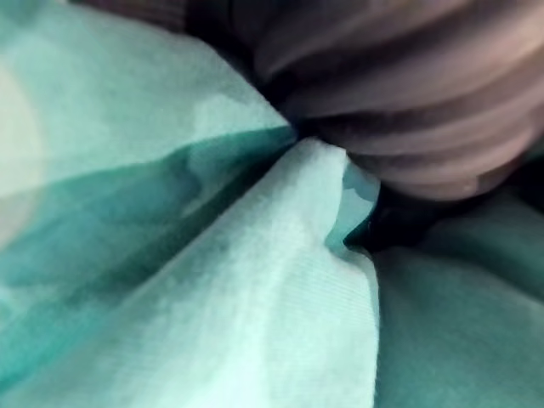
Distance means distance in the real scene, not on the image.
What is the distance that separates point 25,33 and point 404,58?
9.9 cm

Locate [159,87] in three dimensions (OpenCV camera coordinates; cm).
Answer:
(-2.7, -2.8, 5.8)

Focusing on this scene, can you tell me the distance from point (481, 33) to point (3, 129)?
122 millimetres

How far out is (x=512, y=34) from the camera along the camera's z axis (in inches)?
3.17

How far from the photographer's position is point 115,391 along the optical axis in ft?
0.12

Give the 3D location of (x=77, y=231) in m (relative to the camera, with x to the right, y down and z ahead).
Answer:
(-0.036, 0.003, 0.046)

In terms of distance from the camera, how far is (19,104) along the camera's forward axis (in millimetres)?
42

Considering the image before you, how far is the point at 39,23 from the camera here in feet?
0.14

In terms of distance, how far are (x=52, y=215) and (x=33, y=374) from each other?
24mm

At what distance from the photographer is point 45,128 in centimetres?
4.5

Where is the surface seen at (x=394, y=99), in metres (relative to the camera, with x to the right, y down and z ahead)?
(0.032, -0.031, 0.072)

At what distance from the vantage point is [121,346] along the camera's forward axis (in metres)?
0.04

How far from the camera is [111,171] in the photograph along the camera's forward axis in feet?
0.16

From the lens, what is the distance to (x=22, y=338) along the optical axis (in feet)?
0.11

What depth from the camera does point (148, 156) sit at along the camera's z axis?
0.173 ft
